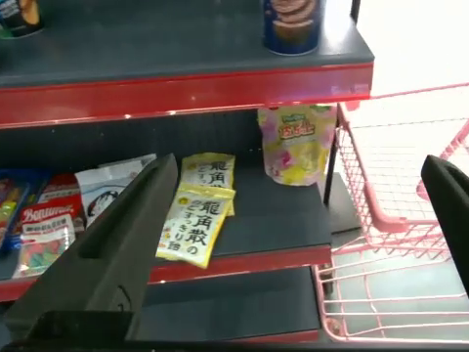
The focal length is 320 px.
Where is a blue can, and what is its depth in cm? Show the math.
Pixel: (292, 23)
Edge pixels: (264, 27), (319, 27)
Apparent size = 319 − 264 = 55 px
Physical size ≈ 6.0 cm
Depth = focal length × physical size / apparent size = 320 × 6.0 / 55 = 34.9 cm
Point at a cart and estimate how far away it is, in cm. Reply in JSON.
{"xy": [392, 223], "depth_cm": 46.5}
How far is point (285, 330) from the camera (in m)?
0.925
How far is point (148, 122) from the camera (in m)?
0.752
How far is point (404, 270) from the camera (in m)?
1.092
